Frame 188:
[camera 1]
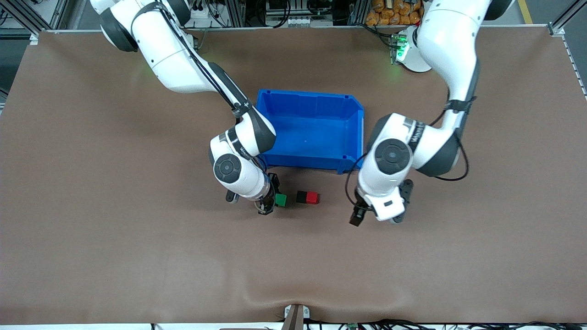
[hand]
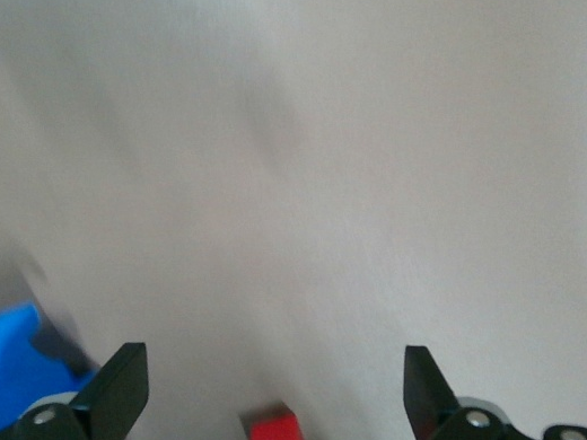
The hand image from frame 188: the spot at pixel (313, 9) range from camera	28 cm
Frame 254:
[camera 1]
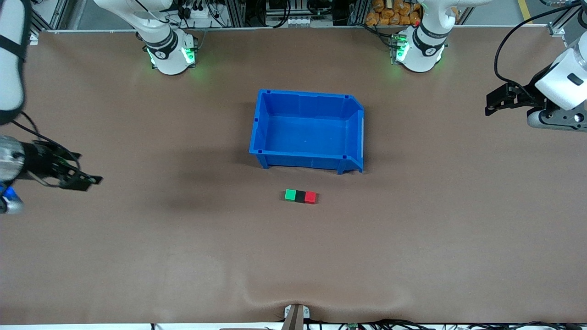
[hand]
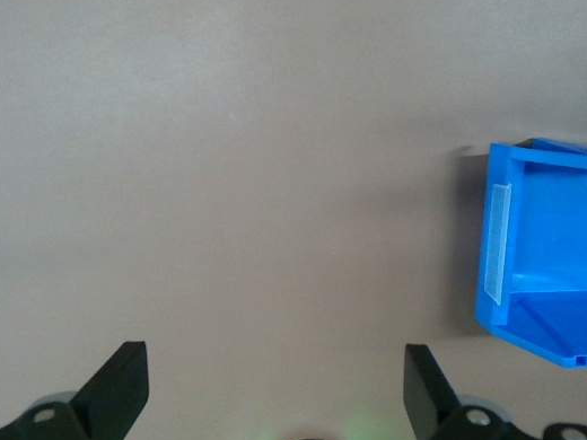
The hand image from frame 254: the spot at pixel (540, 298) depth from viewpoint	62 cm
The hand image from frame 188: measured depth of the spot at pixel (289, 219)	31 cm
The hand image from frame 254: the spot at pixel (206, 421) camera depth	70 cm
